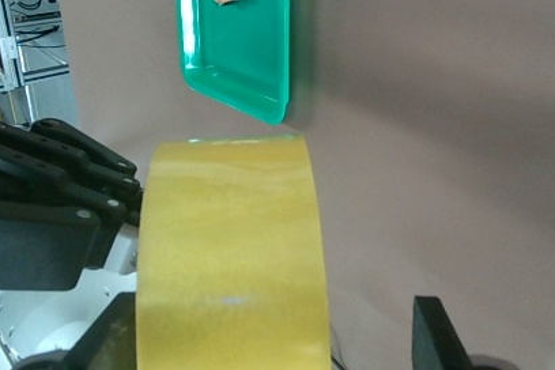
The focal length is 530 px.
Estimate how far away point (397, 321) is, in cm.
74.6
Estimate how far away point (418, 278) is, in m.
0.694
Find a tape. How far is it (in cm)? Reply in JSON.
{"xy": [230, 297], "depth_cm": 13.6}
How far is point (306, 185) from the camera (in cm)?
15.5
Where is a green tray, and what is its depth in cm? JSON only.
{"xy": [234, 45], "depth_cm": 83.1}
